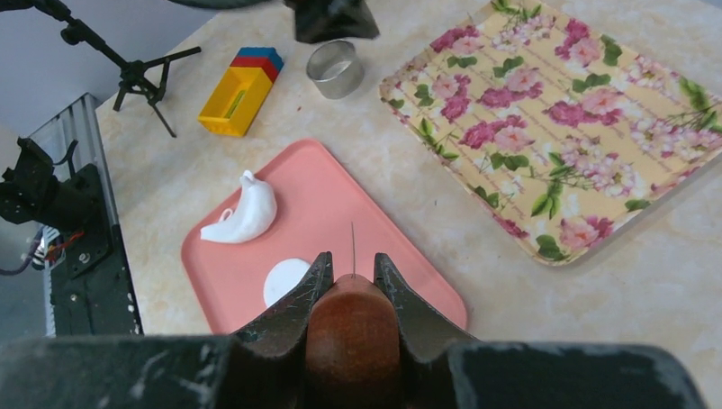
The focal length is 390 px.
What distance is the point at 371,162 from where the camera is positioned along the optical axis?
448 mm

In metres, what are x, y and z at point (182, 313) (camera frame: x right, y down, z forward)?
(-0.207, 0.126, 0.451)

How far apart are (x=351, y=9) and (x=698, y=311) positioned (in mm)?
348

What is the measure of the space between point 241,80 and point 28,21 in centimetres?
39.7

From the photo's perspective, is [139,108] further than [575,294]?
Yes

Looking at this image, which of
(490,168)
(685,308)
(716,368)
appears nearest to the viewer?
(716,368)

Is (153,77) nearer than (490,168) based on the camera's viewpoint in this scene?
No

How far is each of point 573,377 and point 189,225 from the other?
0.534m

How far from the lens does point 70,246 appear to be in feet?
1.824

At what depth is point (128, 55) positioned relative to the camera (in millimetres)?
746

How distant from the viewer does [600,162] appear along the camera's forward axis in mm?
350

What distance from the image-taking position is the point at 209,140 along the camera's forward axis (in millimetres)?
569

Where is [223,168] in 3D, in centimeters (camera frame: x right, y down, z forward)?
(-18.6, -4.8, 53.2)

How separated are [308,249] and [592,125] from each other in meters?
0.311

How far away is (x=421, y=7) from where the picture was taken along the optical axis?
532 millimetres

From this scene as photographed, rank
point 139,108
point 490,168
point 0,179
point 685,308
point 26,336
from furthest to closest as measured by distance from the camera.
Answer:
point 139,108 → point 26,336 → point 0,179 → point 490,168 → point 685,308

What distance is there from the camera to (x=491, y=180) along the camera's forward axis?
382mm

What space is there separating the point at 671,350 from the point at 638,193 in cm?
12.8

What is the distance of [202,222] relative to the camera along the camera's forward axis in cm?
49.0

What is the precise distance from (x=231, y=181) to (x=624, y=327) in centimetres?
45.2

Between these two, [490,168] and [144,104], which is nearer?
[490,168]

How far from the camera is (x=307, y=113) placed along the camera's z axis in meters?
0.520

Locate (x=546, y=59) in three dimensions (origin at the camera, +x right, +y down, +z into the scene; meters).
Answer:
(0.203, -0.158, 0.420)
